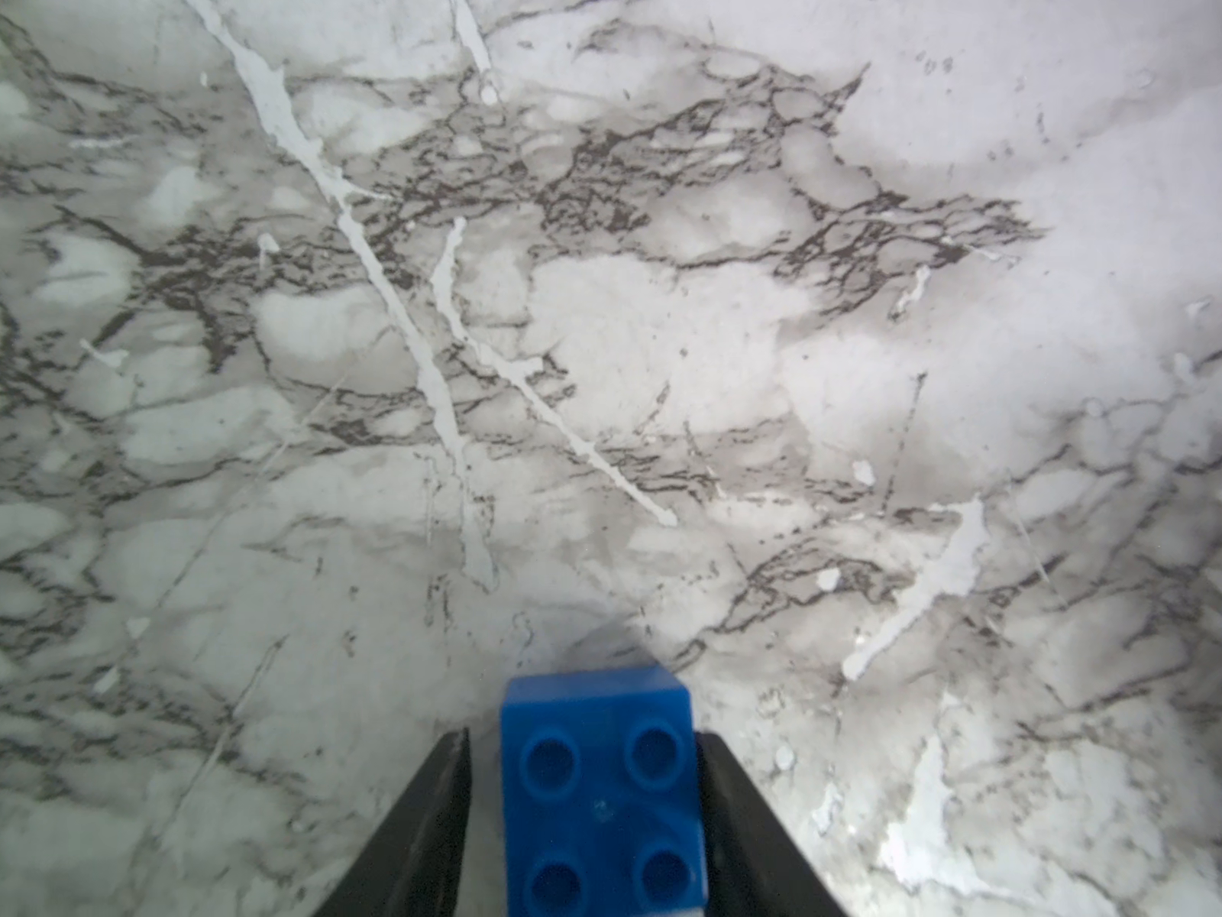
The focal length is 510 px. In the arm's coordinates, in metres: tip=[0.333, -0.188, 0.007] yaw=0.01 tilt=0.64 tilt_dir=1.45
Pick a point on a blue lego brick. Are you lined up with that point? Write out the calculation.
Blue lego brick: at (600, 792)
Spot straight below the gripper: (573, 757)
Error right in the image ≈ 0.003 m
Error up in the image ≈ 0.001 m
Image right, in the arm's axes = (cos(yaw), sin(yaw)) = (cos(0.01), sin(0.01)) = (1.000, 0.010)
Image up, in the arm's axes = (-sin(yaw), cos(yaw)) = (-0.010, 1.000)
Move = error right × image right + error up × image up = 0.003 × (1.000, 0.010) + 0.001 × (-0.010, 1.000) = (0.003, 0.001) m
Target = tip + move = (0.333, -0.188) + (0.003, 0.001) = (0.336, -0.187) m
Length of the move = √(0.003² + 0.001²) = 0.003 m
Lined up (within 0.02 m)? 0.003 < 0.02, so yes
